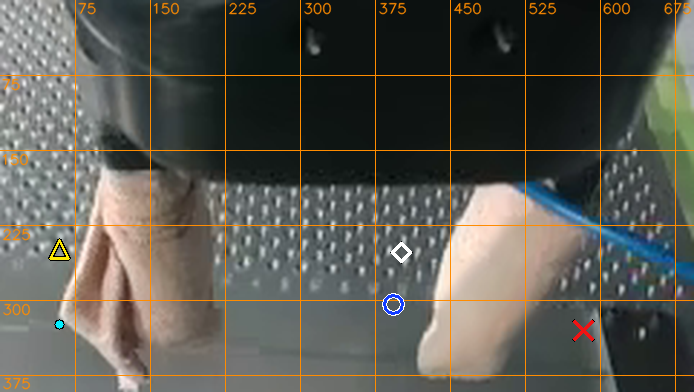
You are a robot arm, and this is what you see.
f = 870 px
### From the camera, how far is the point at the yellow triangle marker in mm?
581 millimetres

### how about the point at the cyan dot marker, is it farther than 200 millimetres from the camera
Yes

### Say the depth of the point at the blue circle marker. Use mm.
582 millimetres

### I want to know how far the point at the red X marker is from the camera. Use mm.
586 millimetres

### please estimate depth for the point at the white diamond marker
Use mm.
616 millimetres

